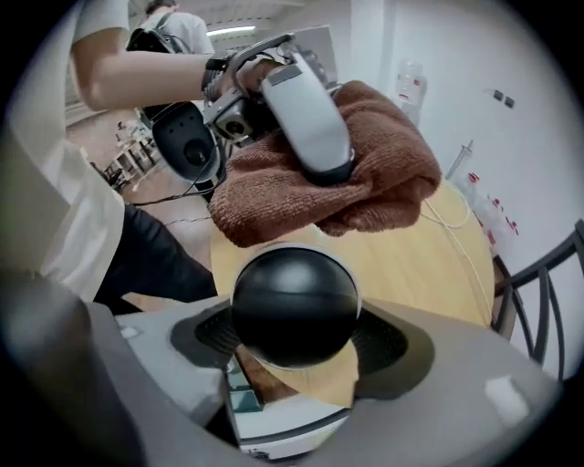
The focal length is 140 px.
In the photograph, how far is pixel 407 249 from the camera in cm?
16.5

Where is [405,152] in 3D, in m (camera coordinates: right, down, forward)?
(0.054, -0.038, 0.051)

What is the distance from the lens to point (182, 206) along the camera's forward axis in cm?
144.5

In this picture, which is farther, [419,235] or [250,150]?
[419,235]

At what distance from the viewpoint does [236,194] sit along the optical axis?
75mm

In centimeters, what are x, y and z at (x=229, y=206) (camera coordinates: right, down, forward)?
(-3.7, -1.4, 7.4)

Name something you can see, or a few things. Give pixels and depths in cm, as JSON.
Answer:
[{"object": "cloth", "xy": [366, 181], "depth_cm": 6.3}]

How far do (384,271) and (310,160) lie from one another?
16.0cm

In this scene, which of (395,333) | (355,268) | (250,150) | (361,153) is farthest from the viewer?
(355,268)

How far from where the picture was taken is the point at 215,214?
7.6 cm

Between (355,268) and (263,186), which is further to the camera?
(355,268)

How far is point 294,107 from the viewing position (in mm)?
65

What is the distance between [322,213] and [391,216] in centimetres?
3.7

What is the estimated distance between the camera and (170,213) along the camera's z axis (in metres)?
1.392

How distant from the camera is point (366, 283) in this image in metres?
0.146

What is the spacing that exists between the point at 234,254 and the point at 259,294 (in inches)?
5.09

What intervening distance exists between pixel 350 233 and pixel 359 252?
0.099 ft

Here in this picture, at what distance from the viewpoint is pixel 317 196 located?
6.8 centimetres
